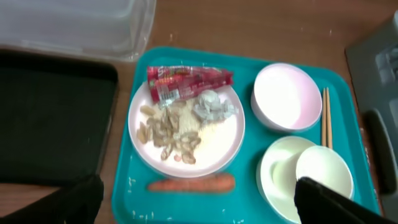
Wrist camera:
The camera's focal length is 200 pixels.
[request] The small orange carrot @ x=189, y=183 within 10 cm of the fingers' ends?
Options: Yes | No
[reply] No
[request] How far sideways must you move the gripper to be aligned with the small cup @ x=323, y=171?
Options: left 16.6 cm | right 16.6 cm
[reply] right 16.6 cm
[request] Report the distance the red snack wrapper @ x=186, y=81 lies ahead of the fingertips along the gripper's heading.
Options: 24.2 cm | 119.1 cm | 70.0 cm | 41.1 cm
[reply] 24.2 cm
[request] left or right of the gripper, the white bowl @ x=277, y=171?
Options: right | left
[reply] right
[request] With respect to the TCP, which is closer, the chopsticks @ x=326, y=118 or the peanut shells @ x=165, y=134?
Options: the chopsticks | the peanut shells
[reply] the peanut shells
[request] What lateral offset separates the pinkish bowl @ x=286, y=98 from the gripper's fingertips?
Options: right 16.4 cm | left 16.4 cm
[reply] right 16.4 cm
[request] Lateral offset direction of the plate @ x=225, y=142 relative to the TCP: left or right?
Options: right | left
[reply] right
